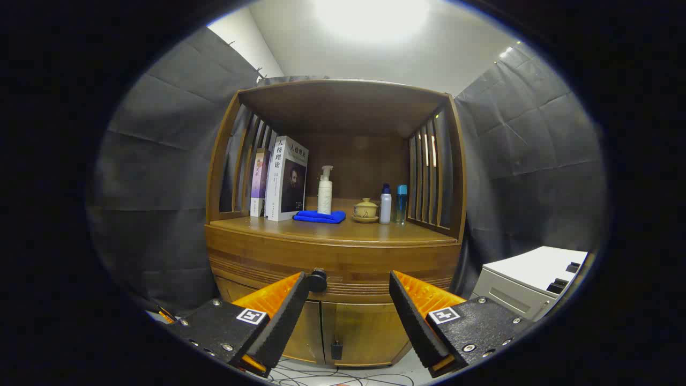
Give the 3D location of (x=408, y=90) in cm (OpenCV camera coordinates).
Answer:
(14.2, -29.4, 31.7)

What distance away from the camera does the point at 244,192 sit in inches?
17.76

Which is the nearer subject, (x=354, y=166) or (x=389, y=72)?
(x=354, y=166)

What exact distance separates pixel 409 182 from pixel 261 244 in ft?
1.807

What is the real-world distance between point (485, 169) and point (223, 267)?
1.379 metres

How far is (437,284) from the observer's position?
0.935 ft

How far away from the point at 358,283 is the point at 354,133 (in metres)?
0.588

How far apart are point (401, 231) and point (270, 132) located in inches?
22.88

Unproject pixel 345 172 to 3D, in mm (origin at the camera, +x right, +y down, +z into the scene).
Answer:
(-9, -121, 663)

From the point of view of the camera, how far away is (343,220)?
56.9 cm

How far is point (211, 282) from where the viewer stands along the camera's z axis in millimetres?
699

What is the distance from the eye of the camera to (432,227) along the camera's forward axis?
414mm

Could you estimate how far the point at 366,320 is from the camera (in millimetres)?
282

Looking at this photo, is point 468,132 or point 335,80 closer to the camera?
point 335,80

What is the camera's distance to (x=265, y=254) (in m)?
0.287

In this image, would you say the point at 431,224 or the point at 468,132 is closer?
the point at 431,224

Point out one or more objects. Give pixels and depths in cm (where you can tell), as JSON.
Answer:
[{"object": "dark latch", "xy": [336, 349]}, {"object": "wooden cabinet", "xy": [332, 252], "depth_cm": 28.9}, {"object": "blue-capped clear bottle", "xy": [401, 203]}, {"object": "small lidded tea cup", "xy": [365, 209], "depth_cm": 52.8}, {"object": "folded blue cloth", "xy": [320, 216], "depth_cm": 50.4}, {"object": "white pump bottle", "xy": [325, 190], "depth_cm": 55.2}]

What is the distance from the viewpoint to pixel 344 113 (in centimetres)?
47.6
